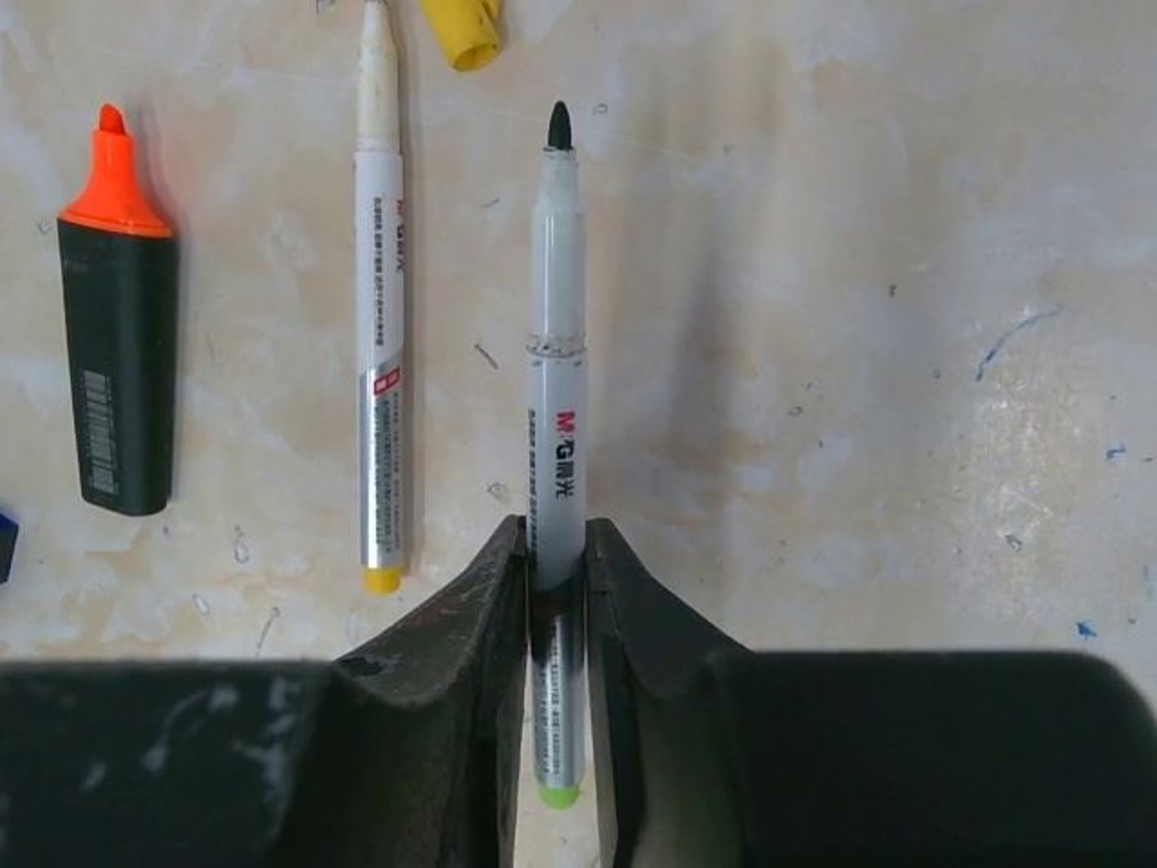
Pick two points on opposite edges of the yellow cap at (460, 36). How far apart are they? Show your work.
True span ≈ 1.2 cm
Endpoints: (436, 36), (498, 36)
Apparent span = 498 - 436 = 62 px
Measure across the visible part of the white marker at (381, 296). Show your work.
True span ≈ 1.0 cm
Endpoints: (357, 296), (404, 296)
Apparent span = 404 - 357 = 47 px
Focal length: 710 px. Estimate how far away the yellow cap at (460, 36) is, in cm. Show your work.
Depth = focal length · true span / apparent span = 710 · 1.2 / 62 = 13.7 cm
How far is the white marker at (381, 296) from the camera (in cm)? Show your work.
Depth = focal length · true span / apparent span = 710 · 1.0 / 47 = 15.1 cm
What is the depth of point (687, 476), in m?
0.151
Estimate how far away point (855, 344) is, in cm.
13.6
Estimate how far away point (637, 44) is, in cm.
13.5
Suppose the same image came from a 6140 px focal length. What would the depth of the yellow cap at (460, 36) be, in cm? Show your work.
Depth = focal length · true span / apparent span = 6140 · 1.2 / 62 = 118.8 cm
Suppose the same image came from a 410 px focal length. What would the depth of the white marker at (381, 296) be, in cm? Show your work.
Depth = focal length · true span / apparent span = 410 · 1.0 / 47 = 8.7 cm
